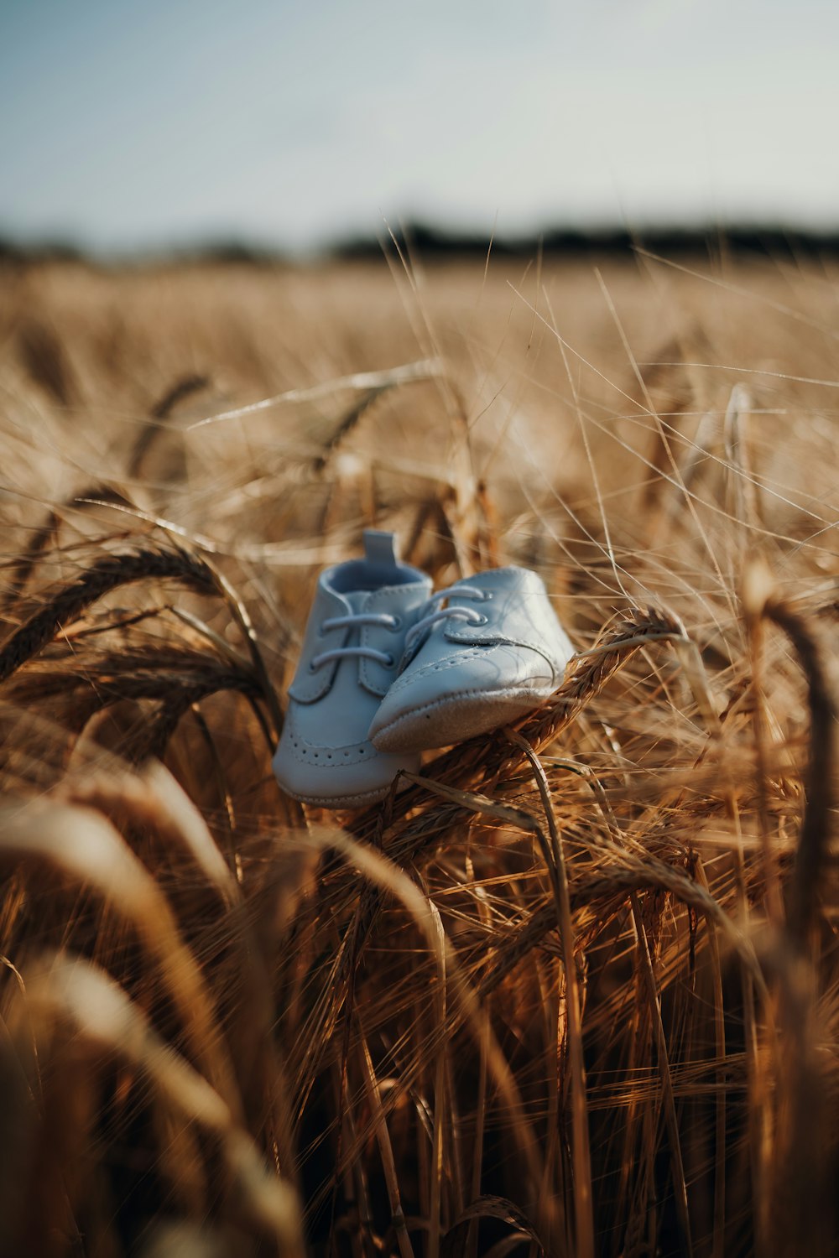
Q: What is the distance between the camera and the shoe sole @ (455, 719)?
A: 30.6 centimeters
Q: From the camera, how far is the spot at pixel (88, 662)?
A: 36.8 centimeters
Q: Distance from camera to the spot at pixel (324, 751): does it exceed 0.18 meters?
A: yes
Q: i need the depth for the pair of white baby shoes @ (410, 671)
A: 32.6 centimeters
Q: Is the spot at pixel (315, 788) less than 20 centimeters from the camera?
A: no
